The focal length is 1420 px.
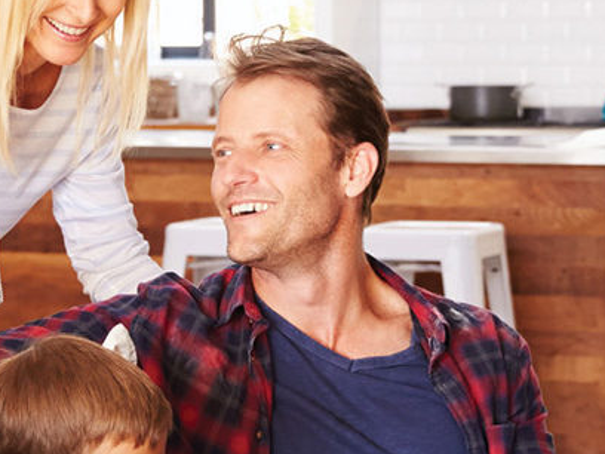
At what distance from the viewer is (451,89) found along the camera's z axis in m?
6.79

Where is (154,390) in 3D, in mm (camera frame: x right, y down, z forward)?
(-162, 180, 1547)

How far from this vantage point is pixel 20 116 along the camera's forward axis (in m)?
2.10

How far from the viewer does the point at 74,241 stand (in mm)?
2347

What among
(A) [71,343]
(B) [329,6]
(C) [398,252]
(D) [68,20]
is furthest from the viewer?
(B) [329,6]

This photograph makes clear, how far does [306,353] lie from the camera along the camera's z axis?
2058 mm

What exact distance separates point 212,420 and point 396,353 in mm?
299

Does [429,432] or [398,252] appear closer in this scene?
[429,432]

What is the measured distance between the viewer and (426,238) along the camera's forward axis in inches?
146

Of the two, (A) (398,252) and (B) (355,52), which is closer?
(A) (398,252)

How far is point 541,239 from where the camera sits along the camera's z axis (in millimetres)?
4146

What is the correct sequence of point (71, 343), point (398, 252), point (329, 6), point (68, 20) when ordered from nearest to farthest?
point (71, 343) < point (68, 20) < point (398, 252) < point (329, 6)

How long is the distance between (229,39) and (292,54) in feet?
0.42

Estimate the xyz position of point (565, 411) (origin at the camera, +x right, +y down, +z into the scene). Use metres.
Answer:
(0.78, 0.55, 4.19)

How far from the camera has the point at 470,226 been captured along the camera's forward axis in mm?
3923

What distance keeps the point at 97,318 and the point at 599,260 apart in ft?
8.03

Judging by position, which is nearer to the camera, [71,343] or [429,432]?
[71,343]

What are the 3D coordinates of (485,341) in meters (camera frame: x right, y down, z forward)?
(0.27, 0.17, 2.11)

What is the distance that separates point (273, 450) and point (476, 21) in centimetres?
533

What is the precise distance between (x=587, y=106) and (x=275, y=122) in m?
5.05

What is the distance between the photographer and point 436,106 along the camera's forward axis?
23.7 ft

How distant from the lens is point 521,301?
13.7 feet

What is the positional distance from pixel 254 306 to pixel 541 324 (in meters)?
2.28
